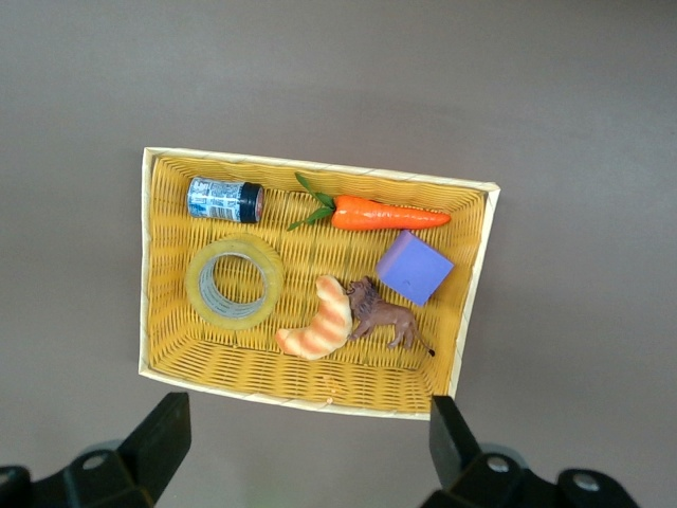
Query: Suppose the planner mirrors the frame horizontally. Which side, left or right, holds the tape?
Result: right
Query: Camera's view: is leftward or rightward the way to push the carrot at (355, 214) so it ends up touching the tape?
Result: leftward
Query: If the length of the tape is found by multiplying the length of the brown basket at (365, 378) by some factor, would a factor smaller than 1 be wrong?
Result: no
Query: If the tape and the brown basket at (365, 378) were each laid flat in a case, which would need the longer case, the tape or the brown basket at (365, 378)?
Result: the brown basket
